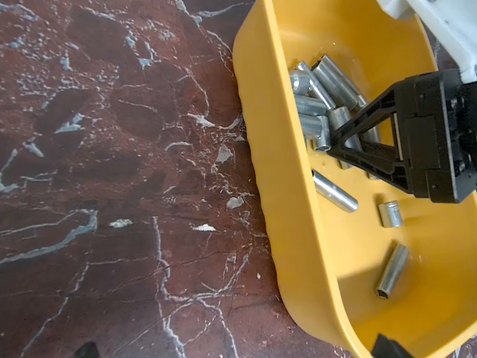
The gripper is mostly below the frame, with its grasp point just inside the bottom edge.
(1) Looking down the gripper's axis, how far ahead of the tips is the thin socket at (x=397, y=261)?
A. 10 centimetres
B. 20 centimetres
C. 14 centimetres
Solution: C. 14 centimetres
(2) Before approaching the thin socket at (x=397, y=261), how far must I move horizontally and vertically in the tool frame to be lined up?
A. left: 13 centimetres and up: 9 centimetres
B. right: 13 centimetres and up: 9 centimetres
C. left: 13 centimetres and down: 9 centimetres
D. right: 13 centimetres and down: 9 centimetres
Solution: D. right: 13 centimetres and down: 9 centimetres
